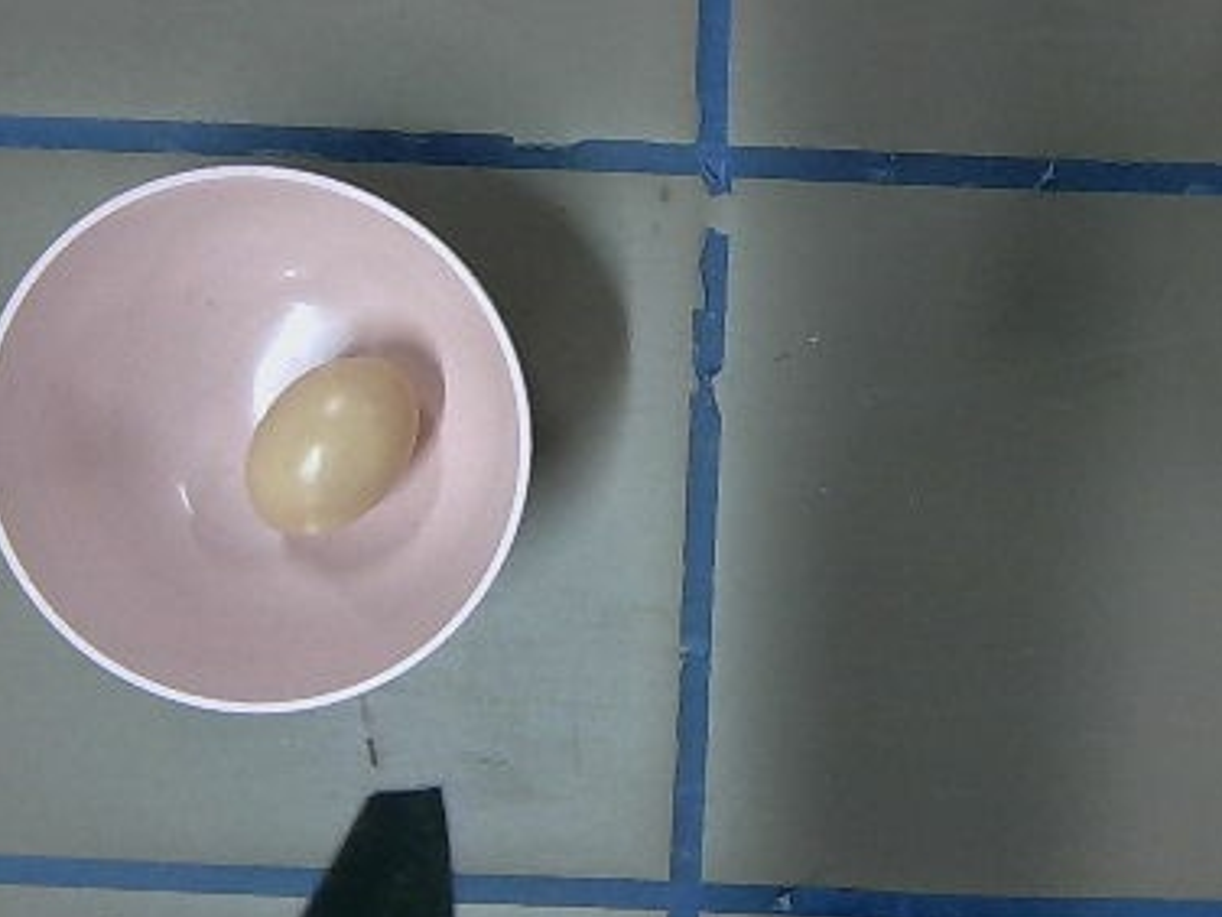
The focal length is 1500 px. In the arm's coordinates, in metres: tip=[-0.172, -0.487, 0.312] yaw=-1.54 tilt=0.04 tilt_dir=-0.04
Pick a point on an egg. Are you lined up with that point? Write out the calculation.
Egg: pixel (329, 450)
Going straight down, the gripper lands at: (819, 396)
Error right in the picture ≈ -0.143 m
Error up in the picture ≈ -0.010 m
Picture right, in the arm's axes = (cos(yaw), sin(yaw)) = (cos(-1.54), sin(-1.54)) = (0.031, -1.000)
Picture up, in the arm's axes = (-sin(yaw), cos(yaw)) = (1.000, 0.031)
Move = error right × picture right + error up × picture up = -0.143 × (0.031, -1.000) + (-0.010) × (1.000, 0.031) = (-0.014, 0.143) m
Target = tip + move = (-0.172, -0.487) + (-0.014, 0.143) = (-0.186, -0.344) m
Distance to move = √((-0.014)² + 0.143²) = 0.144 m
Lined up (within 0.02 m)? 0.144 ≥ 0.02, so no
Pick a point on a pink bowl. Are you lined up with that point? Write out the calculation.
Pink bowl: pixel (147, 343)
Going straight down, the gripper lands at: (819, 396)
Error right in the picture ≈ -0.203 m
Error up in the picture ≈ 0.020 m
Picture right, in the arm's axes = (cos(yaw), sin(yaw)) = (cos(-1.54), sin(-1.54)) = (0.031, -1.000)
Picture up, in the arm's axes = (-sin(yaw), cos(yaw)) = (1.000, 0.031)
Move = error right × picture right + error up × picture up = -0.203 × (0.031, -1.000) + 0.020 × (1.000, 0.031) = (0.014, 0.204) m
Target = tip + move = (-0.172, -0.487) + (0.014, 0.204) = (-0.158, -0.283) m
Distance to move = √(0.014² + 0.204²) = 0.204 m
Lined up (within 0.02 m)? 0.204 ≥ 0.02, so no
